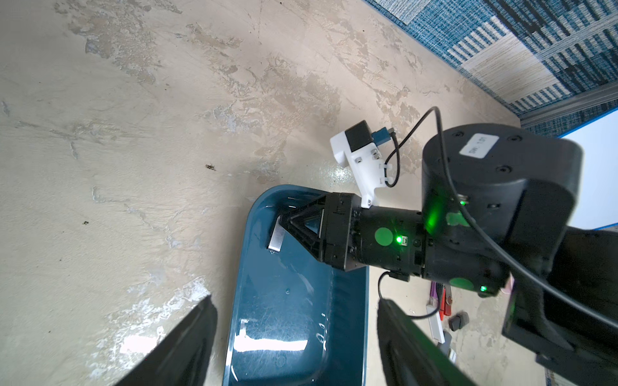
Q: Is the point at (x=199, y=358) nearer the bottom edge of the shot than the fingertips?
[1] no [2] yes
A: 2
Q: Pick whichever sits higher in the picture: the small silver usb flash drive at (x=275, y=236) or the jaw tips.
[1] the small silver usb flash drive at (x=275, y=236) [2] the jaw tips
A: 1
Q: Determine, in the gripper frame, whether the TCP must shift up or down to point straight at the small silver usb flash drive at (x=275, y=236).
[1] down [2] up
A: 1
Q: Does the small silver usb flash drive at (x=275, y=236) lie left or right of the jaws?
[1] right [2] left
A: 2
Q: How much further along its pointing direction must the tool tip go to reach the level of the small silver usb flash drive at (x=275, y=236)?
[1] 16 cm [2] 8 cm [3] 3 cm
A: 1
